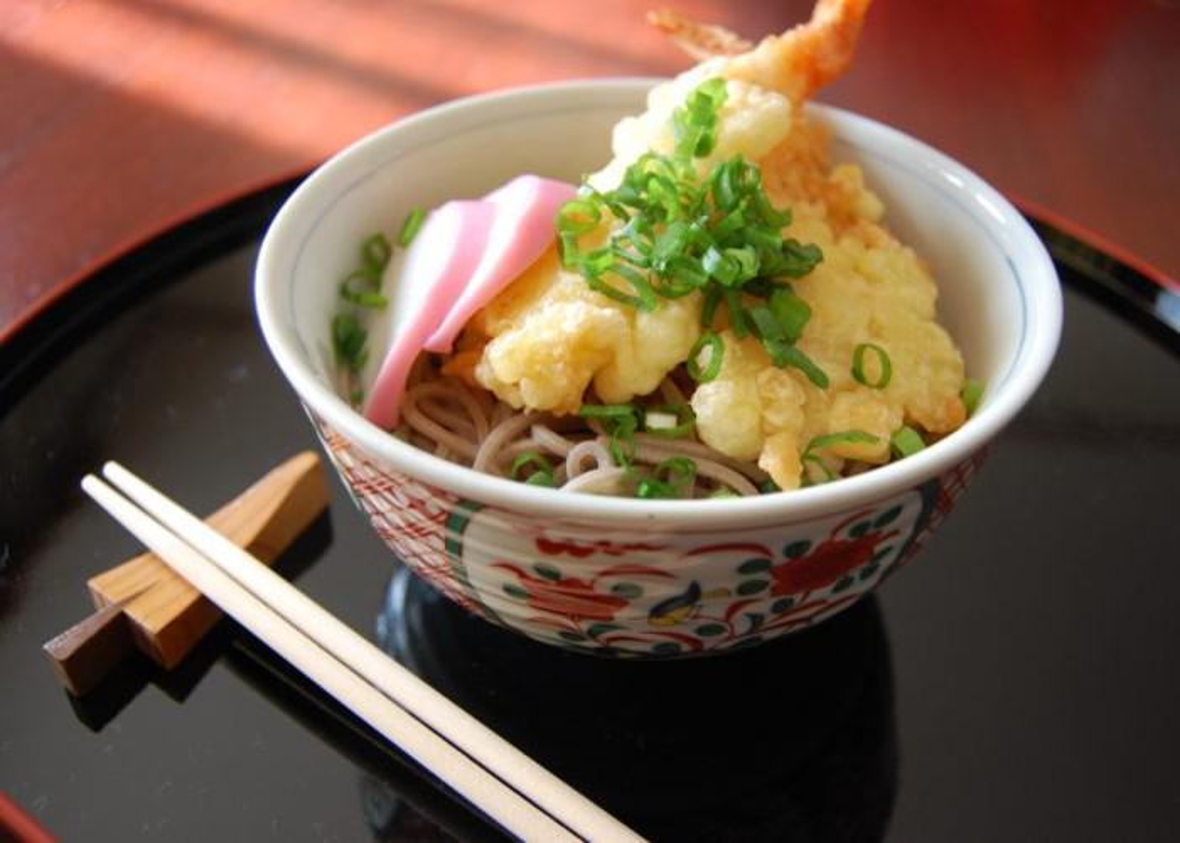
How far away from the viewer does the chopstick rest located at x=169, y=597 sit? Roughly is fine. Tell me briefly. Measured from the camera, the chopstick rest located at x=169, y=597 is 14 inches away.
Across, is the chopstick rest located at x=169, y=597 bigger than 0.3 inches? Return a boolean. true
